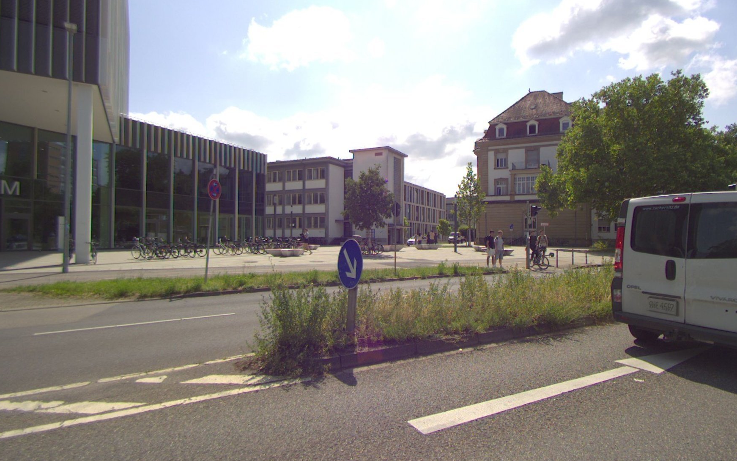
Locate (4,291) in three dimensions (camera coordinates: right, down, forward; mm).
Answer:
(-9182, 1474, 10907)

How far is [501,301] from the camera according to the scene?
5.94 metres

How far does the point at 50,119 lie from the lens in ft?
89.0

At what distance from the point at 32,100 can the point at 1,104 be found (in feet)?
8.11

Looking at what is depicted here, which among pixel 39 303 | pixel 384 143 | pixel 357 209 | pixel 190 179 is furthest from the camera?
pixel 384 143

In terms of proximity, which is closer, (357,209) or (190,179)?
(357,209)

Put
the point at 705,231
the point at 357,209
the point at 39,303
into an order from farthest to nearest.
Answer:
1. the point at 357,209
2. the point at 39,303
3. the point at 705,231

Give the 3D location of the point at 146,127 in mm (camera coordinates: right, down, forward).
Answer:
(-18410, -8250, 35261)

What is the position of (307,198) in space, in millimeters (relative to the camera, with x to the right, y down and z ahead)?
(-8496, -4296, 58755)

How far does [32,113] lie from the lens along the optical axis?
2580cm

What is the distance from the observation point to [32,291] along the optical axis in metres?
10.8

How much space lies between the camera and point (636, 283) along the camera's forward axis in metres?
4.84

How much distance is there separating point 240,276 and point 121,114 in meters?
27.8

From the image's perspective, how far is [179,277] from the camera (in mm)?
13108

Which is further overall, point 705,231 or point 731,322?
point 705,231

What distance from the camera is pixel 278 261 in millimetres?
20107

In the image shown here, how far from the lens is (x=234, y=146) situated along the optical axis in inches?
1715

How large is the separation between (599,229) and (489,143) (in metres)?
59.9

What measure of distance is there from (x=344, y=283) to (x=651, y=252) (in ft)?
12.2

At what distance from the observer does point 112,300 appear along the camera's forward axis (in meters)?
9.90

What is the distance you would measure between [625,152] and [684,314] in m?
36.2

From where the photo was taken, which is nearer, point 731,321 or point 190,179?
point 731,321

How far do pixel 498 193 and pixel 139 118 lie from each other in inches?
1728
